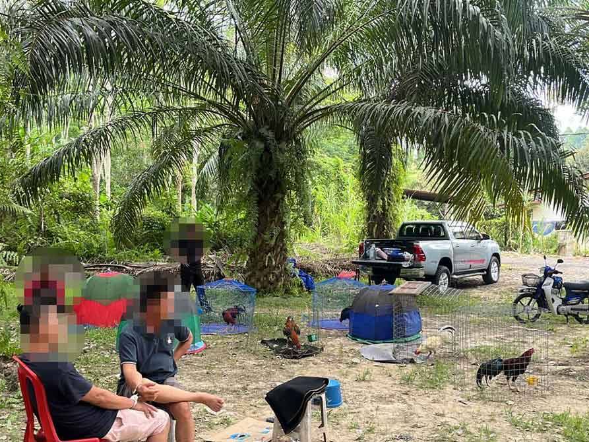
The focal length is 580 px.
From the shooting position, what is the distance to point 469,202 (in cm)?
756

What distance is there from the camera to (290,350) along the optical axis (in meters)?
6.93

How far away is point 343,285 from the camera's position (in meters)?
9.34

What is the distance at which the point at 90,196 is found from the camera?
17.8m

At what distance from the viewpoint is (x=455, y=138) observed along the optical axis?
740 cm

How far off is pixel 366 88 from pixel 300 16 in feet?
9.33

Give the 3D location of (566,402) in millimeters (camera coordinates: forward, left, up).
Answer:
(5242, -2469, -1651)

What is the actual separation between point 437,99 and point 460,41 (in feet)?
6.59

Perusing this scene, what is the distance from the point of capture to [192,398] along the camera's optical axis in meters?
3.37

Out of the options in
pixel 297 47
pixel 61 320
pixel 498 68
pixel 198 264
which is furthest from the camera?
pixel 297 47

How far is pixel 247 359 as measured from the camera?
6756 mm

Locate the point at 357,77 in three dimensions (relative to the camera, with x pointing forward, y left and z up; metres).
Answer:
(9.83, -1.07, 2.45)

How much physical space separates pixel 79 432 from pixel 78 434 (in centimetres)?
1

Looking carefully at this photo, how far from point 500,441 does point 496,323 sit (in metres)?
4.89

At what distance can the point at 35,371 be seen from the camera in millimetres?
2793

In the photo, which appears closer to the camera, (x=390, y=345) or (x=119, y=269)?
(x=390, y=345)

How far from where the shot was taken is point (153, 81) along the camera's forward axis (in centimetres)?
917

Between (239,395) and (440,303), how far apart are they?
6232mm

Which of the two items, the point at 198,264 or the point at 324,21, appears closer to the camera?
the point at 198,264

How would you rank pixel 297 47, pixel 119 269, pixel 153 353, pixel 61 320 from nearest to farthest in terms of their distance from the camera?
pixel 61 320, pixel 153 353, pixel 297 47, pixel 119 269

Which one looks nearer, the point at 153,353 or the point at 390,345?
the point at 153,353

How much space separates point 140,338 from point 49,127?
25.1 feet

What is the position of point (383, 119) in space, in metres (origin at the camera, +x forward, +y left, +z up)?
(8.09, -1.25, 1.42)
